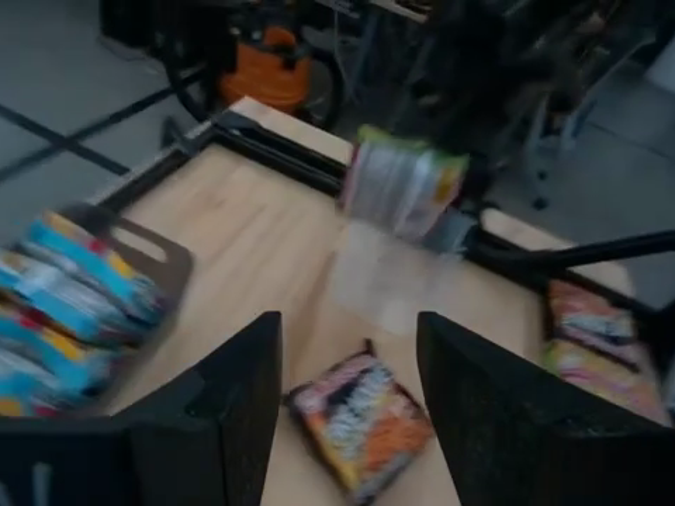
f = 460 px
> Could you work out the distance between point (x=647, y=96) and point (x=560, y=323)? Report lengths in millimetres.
5586 mm
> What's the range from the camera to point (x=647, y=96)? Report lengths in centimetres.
About 498.0 cm from the camera.
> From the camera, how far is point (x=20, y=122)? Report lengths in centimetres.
About 185.4 cm from the camera.
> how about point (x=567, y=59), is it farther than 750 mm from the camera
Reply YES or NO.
NO
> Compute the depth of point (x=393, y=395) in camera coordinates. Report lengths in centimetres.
It's about 43.5 cm away.
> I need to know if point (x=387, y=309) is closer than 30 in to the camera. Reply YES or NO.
YES
